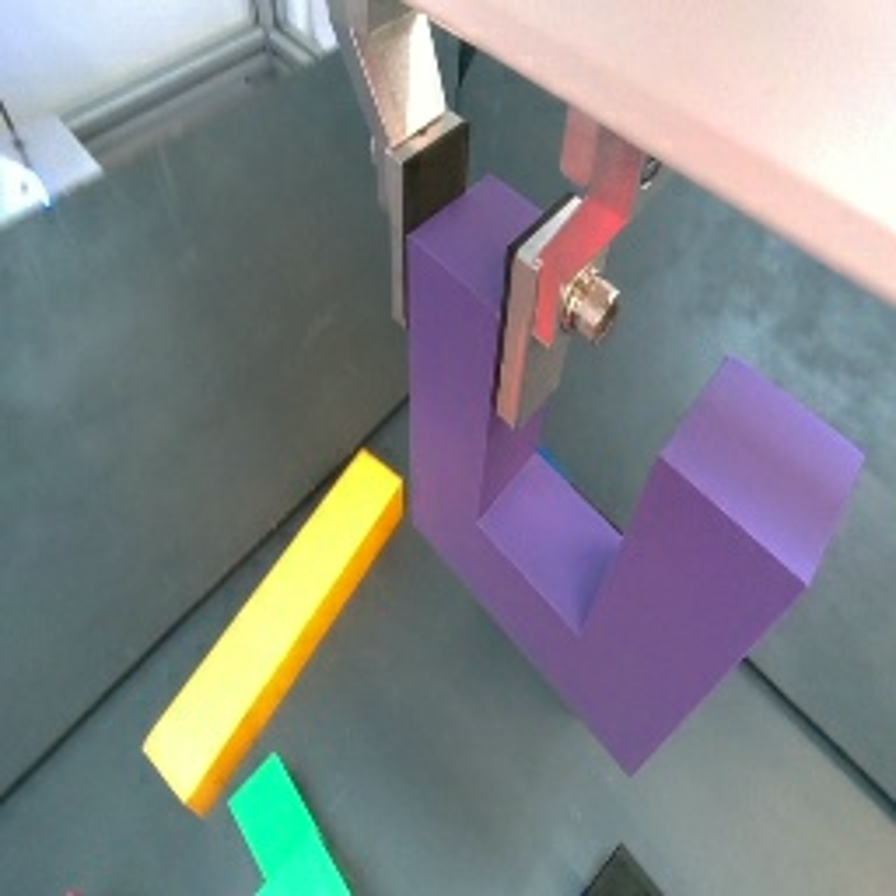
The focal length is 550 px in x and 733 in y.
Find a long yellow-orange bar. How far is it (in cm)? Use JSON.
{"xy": [211, 726], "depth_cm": 31.5}
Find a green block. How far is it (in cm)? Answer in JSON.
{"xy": [281, 834], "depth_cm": 28.5}
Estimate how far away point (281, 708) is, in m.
0.357
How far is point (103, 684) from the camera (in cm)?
34.7
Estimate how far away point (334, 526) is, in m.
0.376
